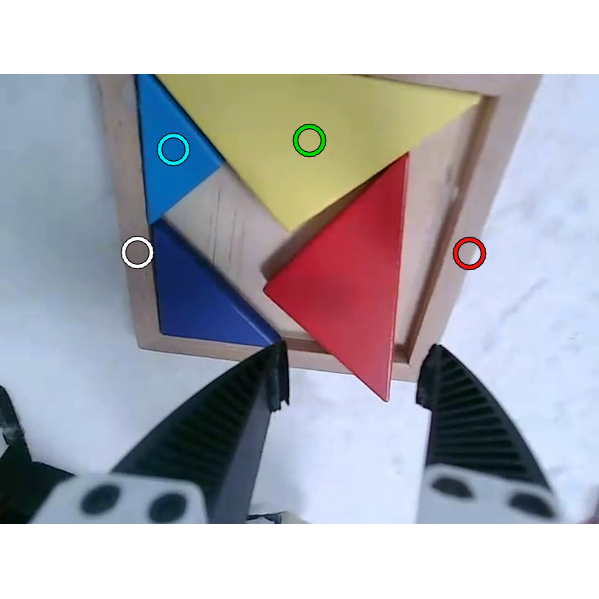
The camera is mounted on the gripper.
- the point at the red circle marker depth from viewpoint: 14.8 centimeters.
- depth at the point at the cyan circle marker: 13.6 centimeters.
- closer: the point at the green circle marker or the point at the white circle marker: The point at the green circle marker.
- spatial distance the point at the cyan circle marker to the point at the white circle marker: 4.2 centimeters.
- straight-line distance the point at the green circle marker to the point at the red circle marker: 6.8 centimeters.
